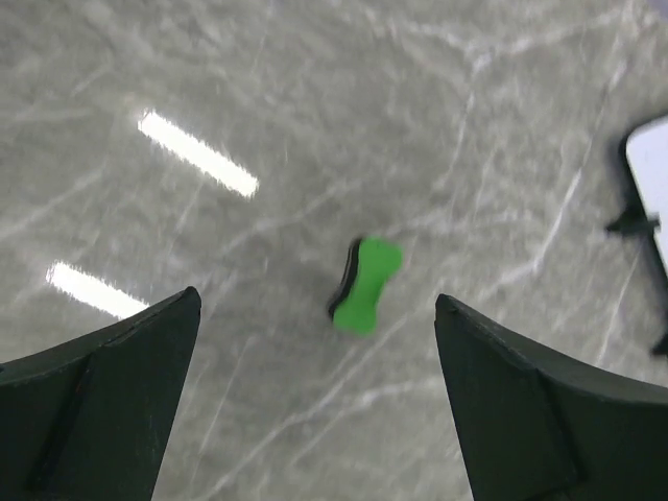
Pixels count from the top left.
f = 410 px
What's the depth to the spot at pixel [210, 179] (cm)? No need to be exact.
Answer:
Approximately 29 centimetres.
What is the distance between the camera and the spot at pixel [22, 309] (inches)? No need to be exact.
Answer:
Approximately 11 inches.
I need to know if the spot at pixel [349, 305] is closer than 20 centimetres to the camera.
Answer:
No.
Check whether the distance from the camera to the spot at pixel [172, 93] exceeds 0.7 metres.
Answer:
No.
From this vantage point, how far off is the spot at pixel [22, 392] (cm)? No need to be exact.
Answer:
Approximately 6 centimetres.
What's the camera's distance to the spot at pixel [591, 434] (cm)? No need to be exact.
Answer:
Approximately 5 centimetres.
